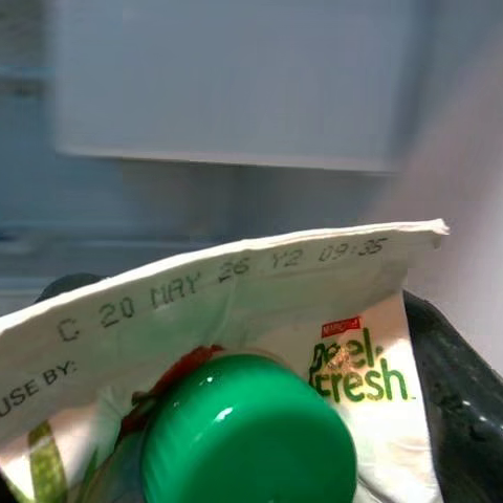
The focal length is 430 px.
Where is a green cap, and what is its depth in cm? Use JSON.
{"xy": [246, 429], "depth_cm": 5.7}
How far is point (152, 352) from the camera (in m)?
0.06
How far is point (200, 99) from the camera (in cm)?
17.5
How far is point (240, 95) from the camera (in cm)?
17.7
